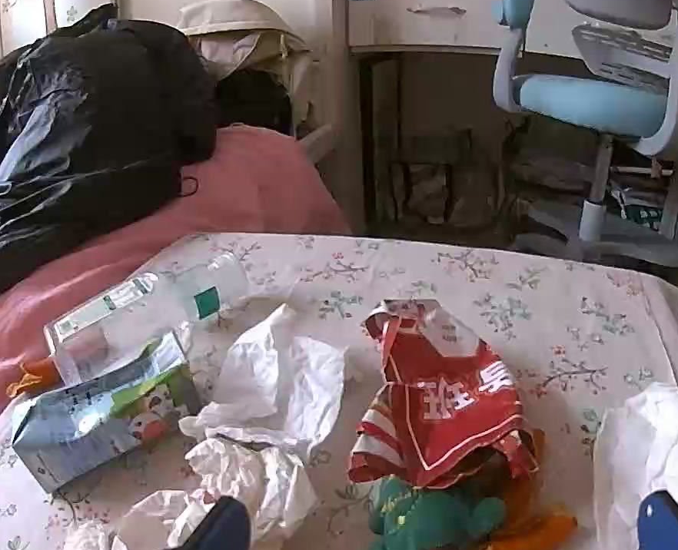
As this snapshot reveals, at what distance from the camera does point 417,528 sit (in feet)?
0.56

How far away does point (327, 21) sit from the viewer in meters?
0.99

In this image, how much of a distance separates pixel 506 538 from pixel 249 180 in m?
0.58

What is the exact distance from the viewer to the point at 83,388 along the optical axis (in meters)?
0.25

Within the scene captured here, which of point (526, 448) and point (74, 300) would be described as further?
point (74, 300)

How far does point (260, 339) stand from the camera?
29.3cm

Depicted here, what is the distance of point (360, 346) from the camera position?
1.051 feet

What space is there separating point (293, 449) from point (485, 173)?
1.29m

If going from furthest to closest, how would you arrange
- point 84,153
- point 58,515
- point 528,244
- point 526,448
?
point 528,244 > point 84,153 > point 58,515 > point 526,448

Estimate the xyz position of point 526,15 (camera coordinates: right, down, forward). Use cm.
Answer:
(26.9, -43.8, 64.5)

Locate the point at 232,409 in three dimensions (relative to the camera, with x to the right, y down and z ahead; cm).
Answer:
(-6.1, 7.2, 25.3)

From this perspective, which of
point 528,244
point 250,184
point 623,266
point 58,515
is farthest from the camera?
point 528,244

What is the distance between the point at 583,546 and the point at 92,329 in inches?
12.40

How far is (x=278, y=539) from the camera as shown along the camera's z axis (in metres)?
0.18

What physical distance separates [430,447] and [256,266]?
0.27 m

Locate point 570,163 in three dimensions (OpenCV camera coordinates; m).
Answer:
(0.690, -0.375, 1.316)

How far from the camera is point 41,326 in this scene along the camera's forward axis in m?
0.37

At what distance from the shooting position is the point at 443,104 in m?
1.54

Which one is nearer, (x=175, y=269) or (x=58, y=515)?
(x=58, y=515)

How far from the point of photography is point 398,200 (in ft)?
4.65

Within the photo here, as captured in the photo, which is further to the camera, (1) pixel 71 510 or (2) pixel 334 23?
(2) pixel 334 23

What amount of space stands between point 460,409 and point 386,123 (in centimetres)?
131.2

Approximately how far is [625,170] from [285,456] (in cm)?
147.1
